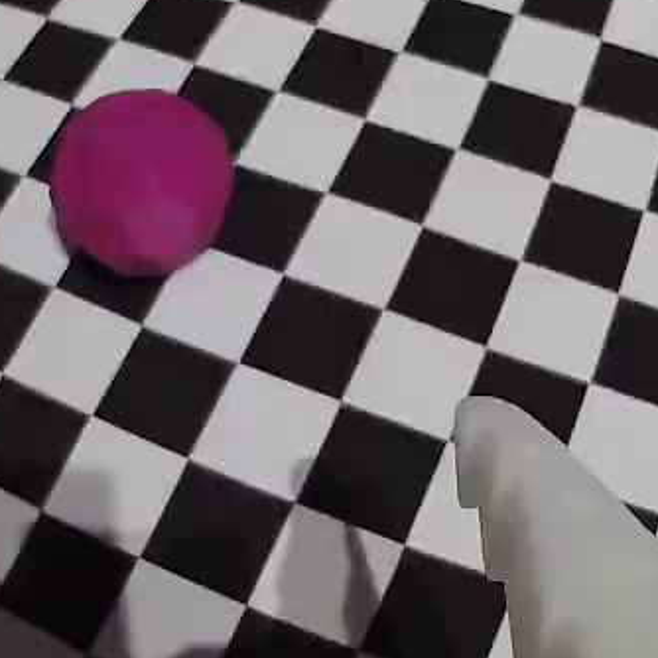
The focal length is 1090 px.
Range to the pink ball at [144, 170]? A rough figure will do. -> 18 cm
Estimate how far the pink ball at [144, 170] lies from the checkered cloth at [560, 97] in the physical scene. A rough figure will do. -> 9 cm
Do you know how wide the pink ball at [144, 170] is? A rough figure will do. -> 3 cm
